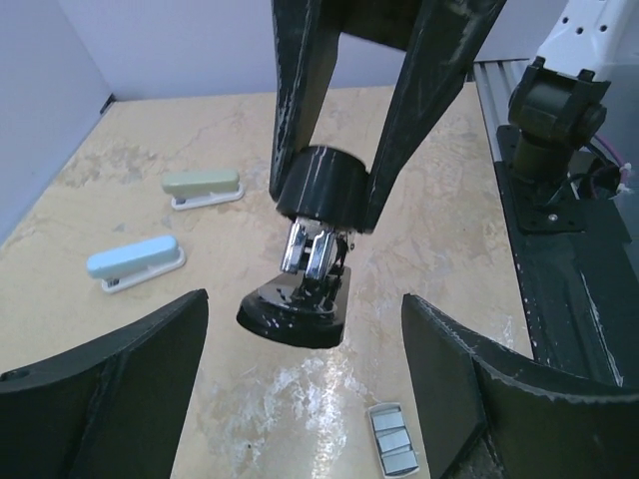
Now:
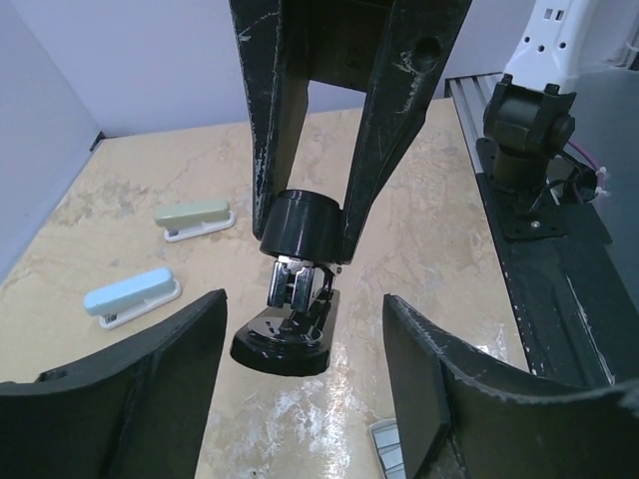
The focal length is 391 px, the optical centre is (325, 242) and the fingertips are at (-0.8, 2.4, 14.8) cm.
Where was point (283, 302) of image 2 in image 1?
[297, 269]
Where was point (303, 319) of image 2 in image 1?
[315, 289]
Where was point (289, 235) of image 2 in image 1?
[310, 193]
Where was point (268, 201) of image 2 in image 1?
[288, 156]
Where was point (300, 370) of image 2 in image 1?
[311, 342]
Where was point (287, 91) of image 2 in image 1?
[318, 36]
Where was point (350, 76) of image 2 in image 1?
[387, 29]
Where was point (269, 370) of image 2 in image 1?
[278, 339]
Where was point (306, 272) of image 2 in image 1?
[325, 237]
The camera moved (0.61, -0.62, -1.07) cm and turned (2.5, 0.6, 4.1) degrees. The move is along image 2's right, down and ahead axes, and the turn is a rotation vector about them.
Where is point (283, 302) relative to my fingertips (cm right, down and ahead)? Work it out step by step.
Match in image 1: (297, 269)
Lens distortion: small
Without the rotation = (297, 269) rotated by (-2.5, -0.6, -4.1) degrees = (295, 288)
Parallax in y = 288 - 302 = -14 px
Pixels from centre = 288 - 242 = 46 px
Depth = (focal length · move down - pixels from centre · move ahead) / parallax = (391 · (-0.62) - 46 · (-1.07)) / (-14) = (-242.42 - (-49.22)) / (-14) = -193.2 / (-14) = 13.8 cm
Right of the camera = (x - centre x) · depth / focal length = (283 - 325) · 13.8 / 391 = -1.5 cm
Down from the camera = (y - centre y) · depth / focal length = (302 - 242) · 13.8 / 391 = 2.1 cm
Offset = (right, down, depth) - fingertips = (-1.5, 2.1, 13.8) - (-0.8, 2.4, 14.8) = (-0.7, -0.3, -1.0) cm
Would the fingertips close on that exact spot? yes
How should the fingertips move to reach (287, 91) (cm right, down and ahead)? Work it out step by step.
Match in image 1: (318, 36)
Lens distortion: small
Without the rotation = (318, 36) rotated by (-2.5, -0.6, -4.1) degrees = (300, 58)
Parallax in y = 58 - 91 = -33 px
Pixels from centre = 58 - 242 = -184 px
Depth = (focal length · move down - pixels from centre · move ahead) / parallax = (391 · (-0.62) - (-184) · (-1.07)) / (-33) = (-242.42 - 196.88) / (-33) = -439.3 / (-33) = 13.3 cm
Right of the camera = (x - centre x) · depth / focal length = (287 - 325) · 13.3 / 391 = -1.3 cm
Down from the camera = (y - centre y) · depth / focal length = (91 - 242) · 13.3 / 391 = -5.1 cm
Offset = (right, down, depth) - fingertips = (-1.3, -5.1, 13.3) - (-0.8, 2.4, 14.8) = (-0.5, -7.5, -1.5) cm
Would the fingertips close on that exact spot? no
